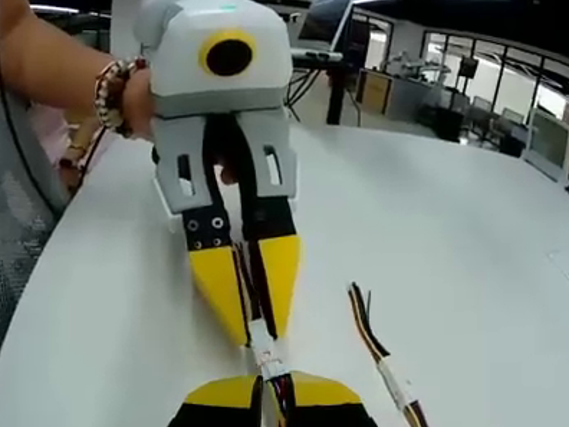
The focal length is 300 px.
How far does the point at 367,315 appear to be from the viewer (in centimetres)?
19.6

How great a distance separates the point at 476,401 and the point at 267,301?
5.94 inches

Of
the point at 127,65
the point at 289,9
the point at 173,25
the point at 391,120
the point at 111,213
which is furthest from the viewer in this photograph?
the point at 289,9

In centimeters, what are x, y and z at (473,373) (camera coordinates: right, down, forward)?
(13.1, 10.3, 15.5)

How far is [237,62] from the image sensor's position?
0.135m

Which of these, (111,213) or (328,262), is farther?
(111,213)

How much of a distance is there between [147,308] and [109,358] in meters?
0.045

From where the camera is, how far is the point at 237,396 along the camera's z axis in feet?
0.292

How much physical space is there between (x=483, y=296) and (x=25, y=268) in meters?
0.410

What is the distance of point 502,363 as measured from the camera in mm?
161

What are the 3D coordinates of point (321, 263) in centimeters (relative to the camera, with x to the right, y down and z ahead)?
(2.9, 4.0, 23.8)

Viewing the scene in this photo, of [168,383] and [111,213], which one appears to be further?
[111,213]

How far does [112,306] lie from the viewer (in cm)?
17.2

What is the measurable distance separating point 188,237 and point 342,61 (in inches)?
22.24

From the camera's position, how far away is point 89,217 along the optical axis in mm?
253

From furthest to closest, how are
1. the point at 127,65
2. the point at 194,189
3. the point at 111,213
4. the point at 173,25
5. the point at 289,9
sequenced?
the point at 289,9 → the point at 111,213 → the point at 127,65 → the point at 194,189 → the point at 173,25

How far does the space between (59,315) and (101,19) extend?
6547 millimetres

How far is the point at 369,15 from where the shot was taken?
16.736ft

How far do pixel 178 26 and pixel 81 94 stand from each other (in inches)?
6.77

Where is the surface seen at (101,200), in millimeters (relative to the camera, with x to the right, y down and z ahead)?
(-194, -18, 282)

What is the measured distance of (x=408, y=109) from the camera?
441.6 cm

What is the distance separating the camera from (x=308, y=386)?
98mm
